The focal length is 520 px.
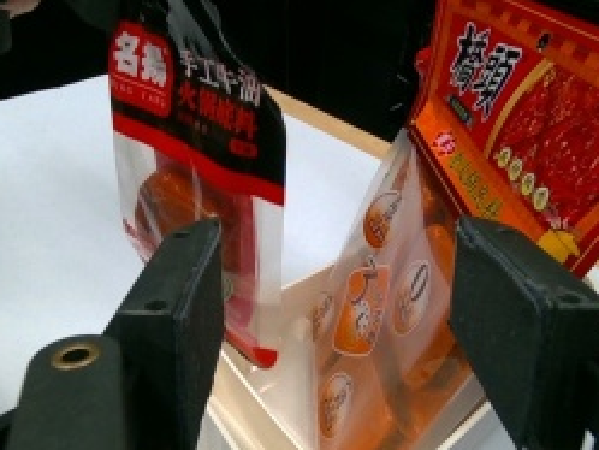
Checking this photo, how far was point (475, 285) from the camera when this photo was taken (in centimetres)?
9.1

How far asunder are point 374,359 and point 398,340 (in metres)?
0.024

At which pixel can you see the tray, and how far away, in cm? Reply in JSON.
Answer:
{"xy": [268, 439], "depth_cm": 27.4}

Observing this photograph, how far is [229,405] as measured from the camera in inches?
11.97

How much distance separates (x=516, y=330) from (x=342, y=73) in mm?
1815

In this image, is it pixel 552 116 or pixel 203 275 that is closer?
pixel 203 275

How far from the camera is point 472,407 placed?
0.223 metres

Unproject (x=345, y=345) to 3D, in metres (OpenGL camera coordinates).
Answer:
(0.025, -0.066, -0.290)

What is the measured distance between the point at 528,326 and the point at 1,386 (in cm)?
34.2

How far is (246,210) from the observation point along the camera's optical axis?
0.192m

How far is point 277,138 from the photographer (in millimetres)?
171

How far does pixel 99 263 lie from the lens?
0.419 meters

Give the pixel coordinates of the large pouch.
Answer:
[487, 208]

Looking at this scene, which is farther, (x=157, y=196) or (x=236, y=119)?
(x=157, y=196)

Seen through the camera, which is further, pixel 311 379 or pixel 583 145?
pixel 311 379

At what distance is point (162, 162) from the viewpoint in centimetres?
22.1

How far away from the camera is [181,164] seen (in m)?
0.211

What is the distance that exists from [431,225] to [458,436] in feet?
0.305

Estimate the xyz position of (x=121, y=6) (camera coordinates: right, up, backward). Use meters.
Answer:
(-0.071, 0.087, -0.206)
